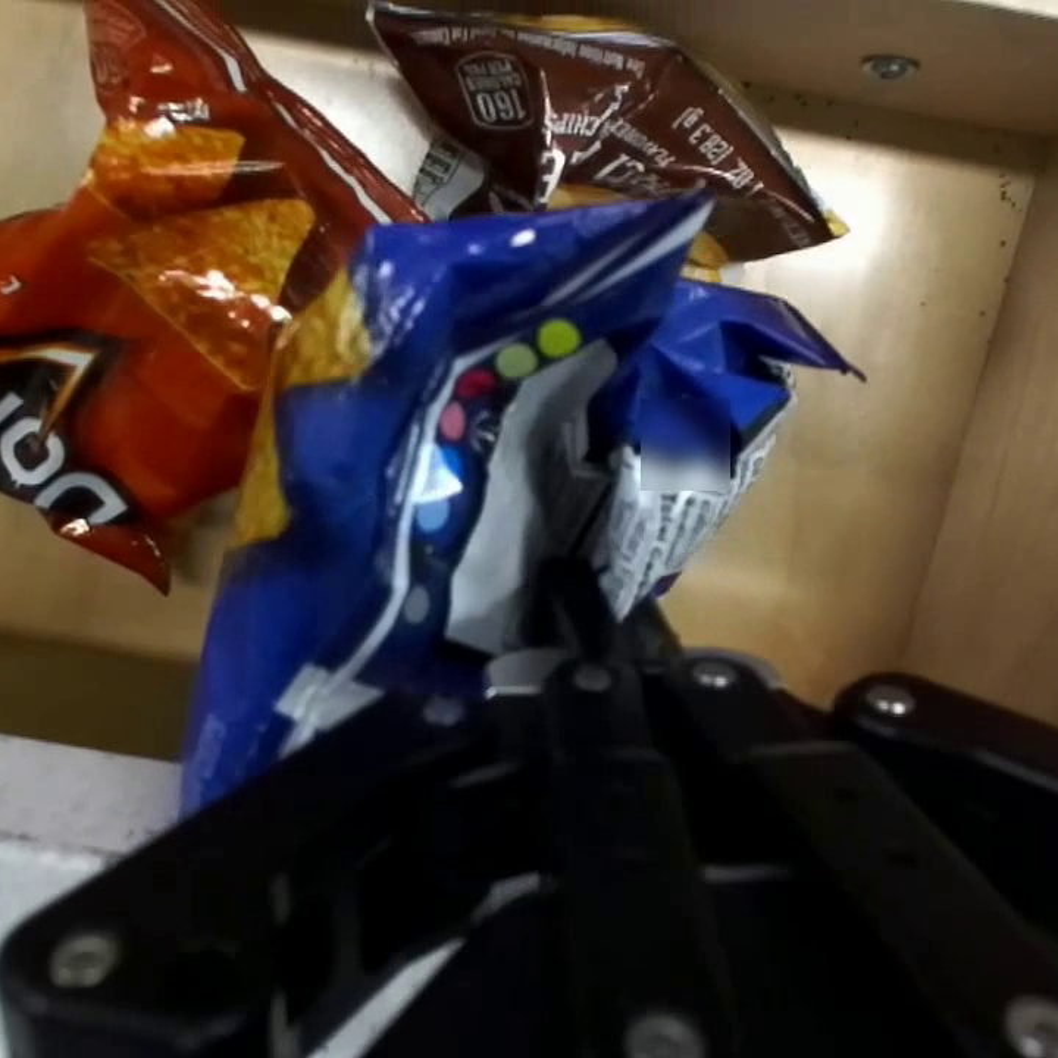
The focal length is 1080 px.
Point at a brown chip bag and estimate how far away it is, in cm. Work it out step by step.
Position in the image: (592, 125)
Edges: (396, 66), (813, 189)
Size in the image = √((813 - 396)² + (189 - 66)²) = 435 px
Physical size ≈ 9.8 cm
Depth = focal length · physical size / size in the image = 1080 · 9.8 / 435 = 24.3 cm
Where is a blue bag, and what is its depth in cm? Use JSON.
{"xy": [329, 528], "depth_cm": 15.3}
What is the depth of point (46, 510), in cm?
24.9
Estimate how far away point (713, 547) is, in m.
0.31
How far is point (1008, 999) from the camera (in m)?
0.07
